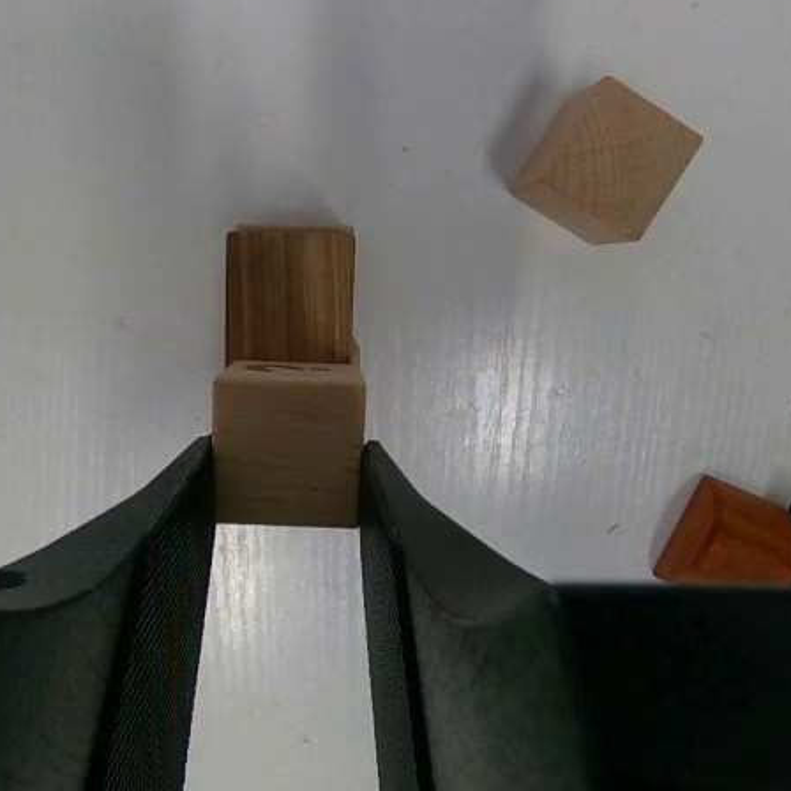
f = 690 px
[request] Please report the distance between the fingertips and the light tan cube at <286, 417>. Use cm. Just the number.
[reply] 2.0
